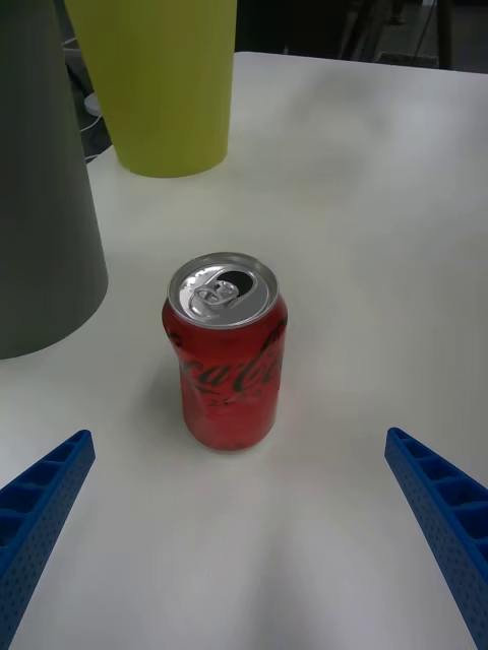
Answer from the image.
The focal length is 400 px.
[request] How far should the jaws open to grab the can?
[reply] 2.2 inches
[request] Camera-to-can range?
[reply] 7.3 inches
